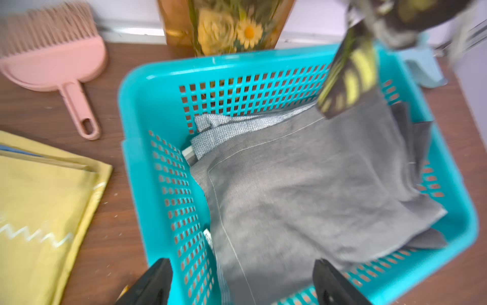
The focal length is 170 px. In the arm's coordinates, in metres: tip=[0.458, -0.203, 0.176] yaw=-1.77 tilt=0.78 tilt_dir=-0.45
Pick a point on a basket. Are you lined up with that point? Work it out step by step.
Basket: pixel (251, 83)
Spot straight below the gripper: (220, 231)
Gap right in the image ≈ 0.025 m
Gap up in the image ≈ 0.156 m
Image right, in the arm's axes = (cos(yaw), sin(yaw)) = (cos(-1.77), sin(-1.77)) = (-0.198, -0.980)
Image up, in the arm's axes = (-sin(yaw), cos(yaw)) = (0.980, -0.198)
Move = gap right · image right + gap up · image up = 0.025 · (-0.198, -0.980) + 0.156 · (0.980, -0.198) = (0.148, -0.055) m
New position = tip + move = (0.458, -0.203) + (0.148, -0.055) = (0.606, -0.258) m
Length of the move = √(0.148² + (-0.055)²) = 0.158 m
Lined up (within 0.02 m)? 0.158 ≥ 0.02, so no
